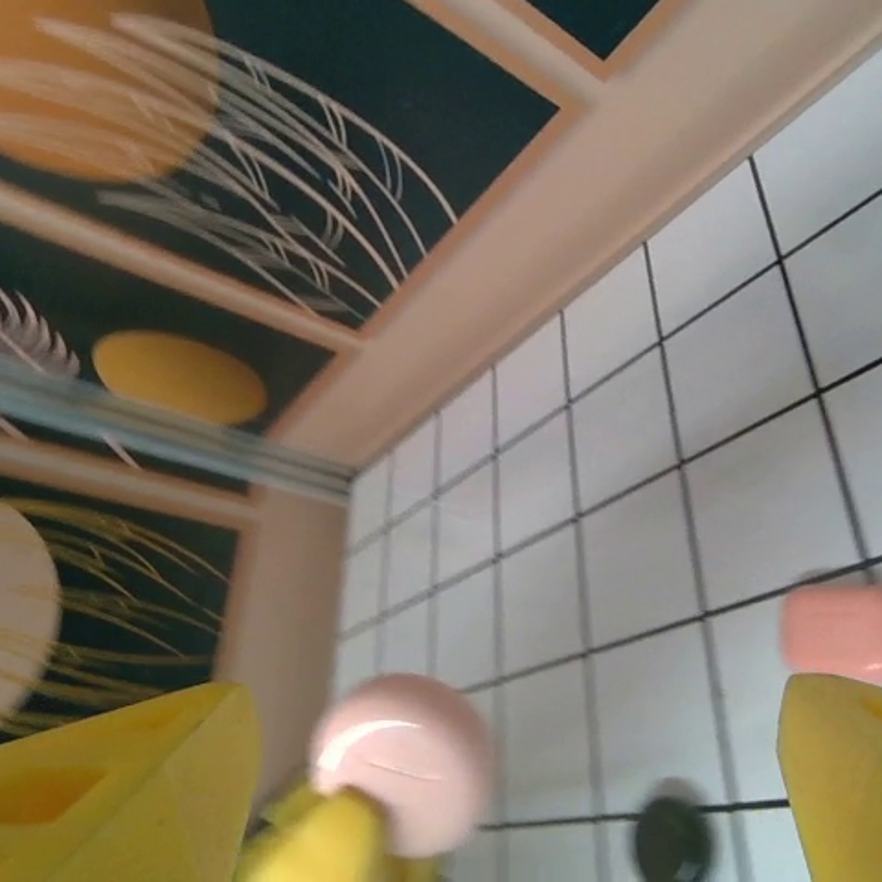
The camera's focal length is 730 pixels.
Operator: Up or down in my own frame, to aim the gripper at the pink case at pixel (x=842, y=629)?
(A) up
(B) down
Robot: (B)
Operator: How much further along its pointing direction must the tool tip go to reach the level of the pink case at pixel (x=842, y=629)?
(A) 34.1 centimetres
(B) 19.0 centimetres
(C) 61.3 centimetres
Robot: (B)
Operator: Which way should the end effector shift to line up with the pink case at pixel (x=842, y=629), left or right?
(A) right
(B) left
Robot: (A)
